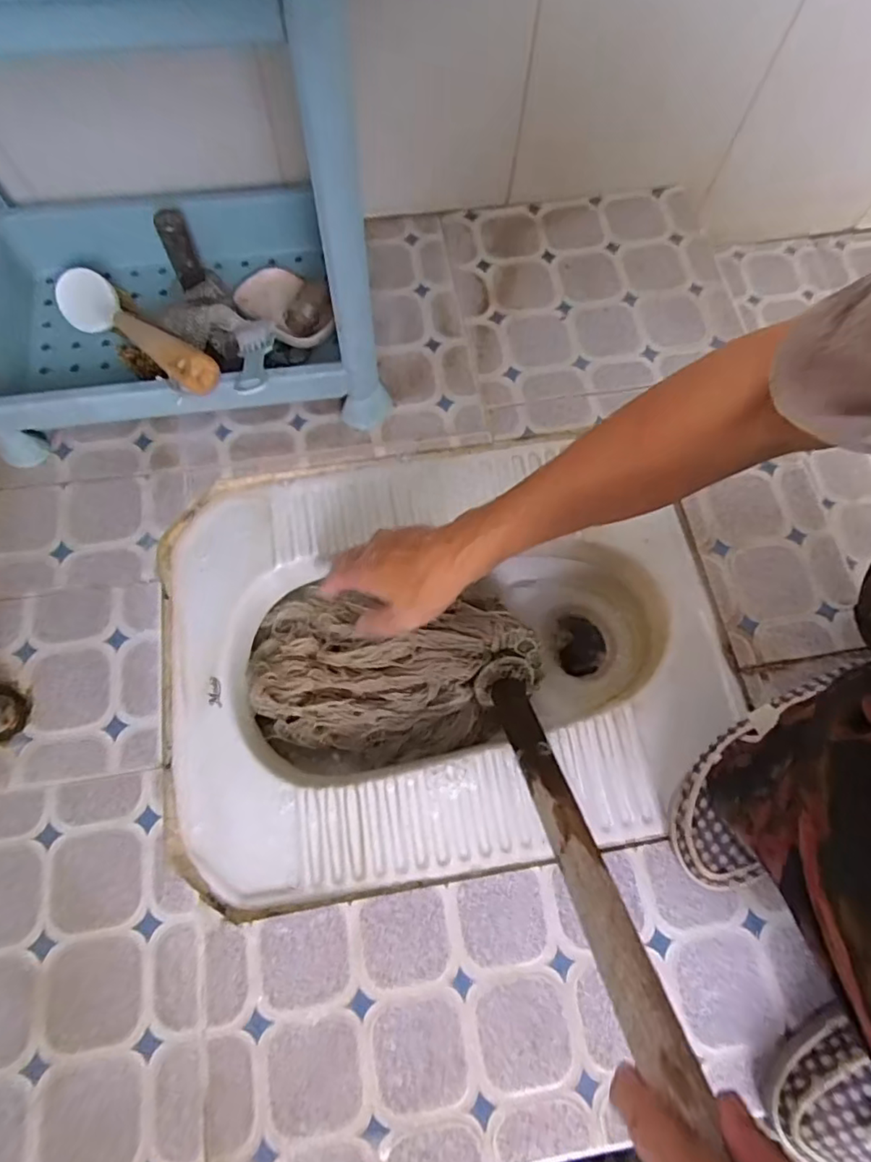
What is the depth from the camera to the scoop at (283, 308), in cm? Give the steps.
Edge pixels: (236, 307), (332, 307)
True span across the line of sight ≈ 10.1 cm
Apparent span = 332 - 236 = 96 px
Focal length ≈ 580 px
Distance from the camera = focal length * true span / apparent span = 580 * 10.1 / 96 = 61.0 cm
